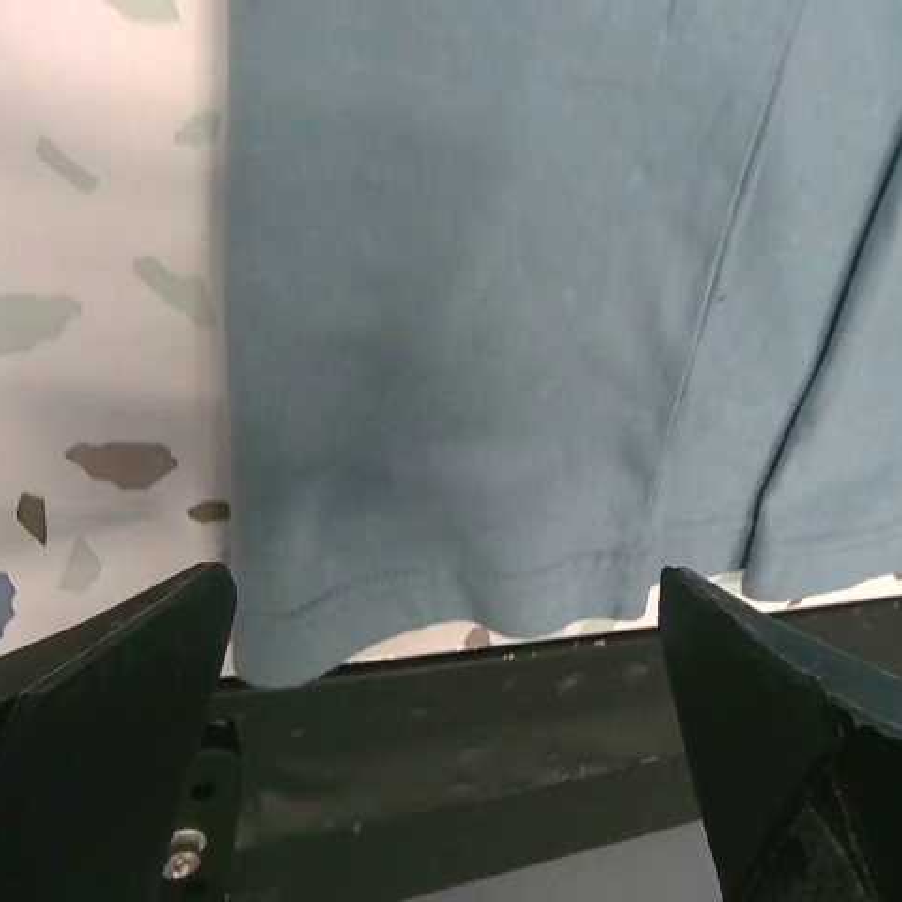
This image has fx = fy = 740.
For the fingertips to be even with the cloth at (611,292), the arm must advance 0.072 m.
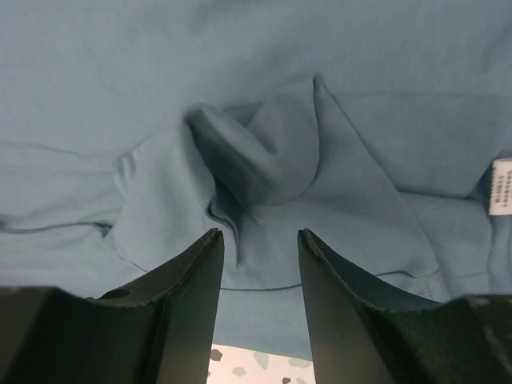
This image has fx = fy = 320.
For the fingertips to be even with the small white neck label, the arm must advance 0.007 m.
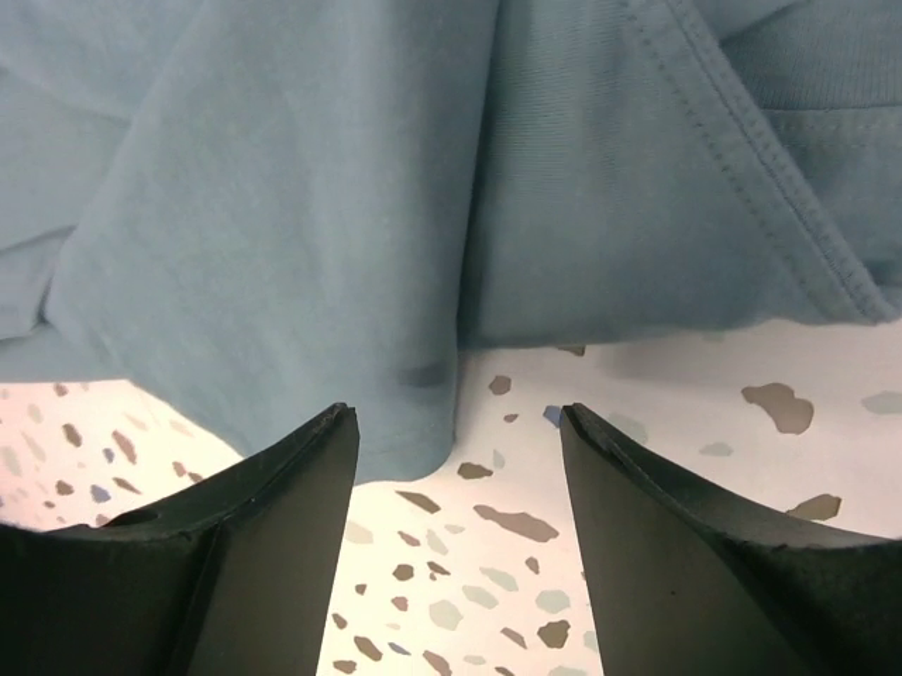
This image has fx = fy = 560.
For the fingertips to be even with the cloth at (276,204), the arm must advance 0.054 m.
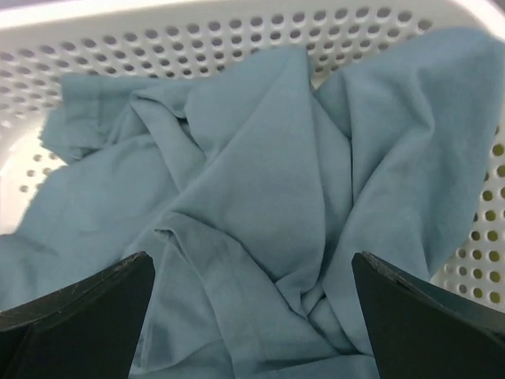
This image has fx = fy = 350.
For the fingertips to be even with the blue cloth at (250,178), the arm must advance 0.063 m.
